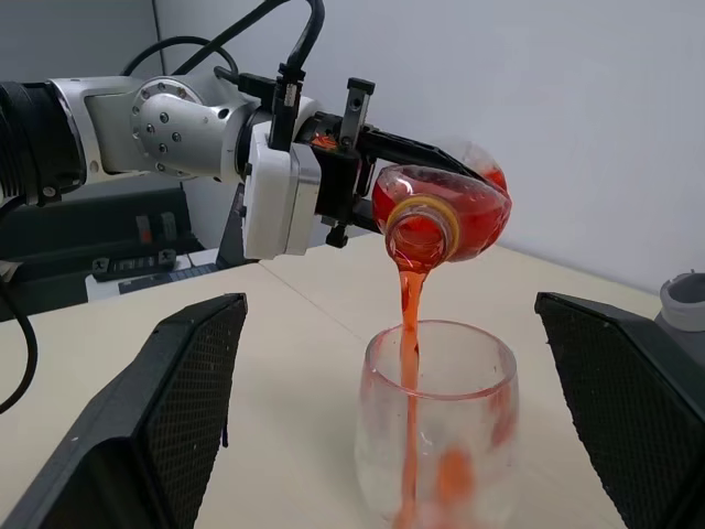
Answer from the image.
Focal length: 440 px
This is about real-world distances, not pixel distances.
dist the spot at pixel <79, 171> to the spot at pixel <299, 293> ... 39 centimetres.
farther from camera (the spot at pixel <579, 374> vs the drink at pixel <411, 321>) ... The drink at pixel <411, 321>.
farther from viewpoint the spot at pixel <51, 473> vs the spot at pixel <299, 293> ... The spot at pixel <299, 293>.
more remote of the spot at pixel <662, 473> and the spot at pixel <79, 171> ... The spot at pixel <79, 171>.
